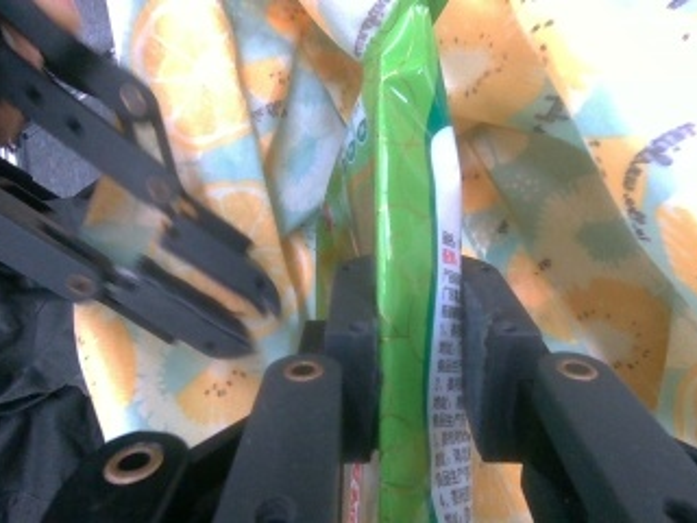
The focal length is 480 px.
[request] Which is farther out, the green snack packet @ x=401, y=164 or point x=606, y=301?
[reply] point x=606, y=301
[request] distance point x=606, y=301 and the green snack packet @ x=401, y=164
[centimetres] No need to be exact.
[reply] It's about 11 centimetres.
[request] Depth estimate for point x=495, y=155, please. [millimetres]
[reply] Around 178 millimetres.
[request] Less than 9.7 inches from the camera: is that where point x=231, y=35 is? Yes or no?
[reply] yes
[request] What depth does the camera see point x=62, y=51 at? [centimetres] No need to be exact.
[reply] About 11 centimetres.
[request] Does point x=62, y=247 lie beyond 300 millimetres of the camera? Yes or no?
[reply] no
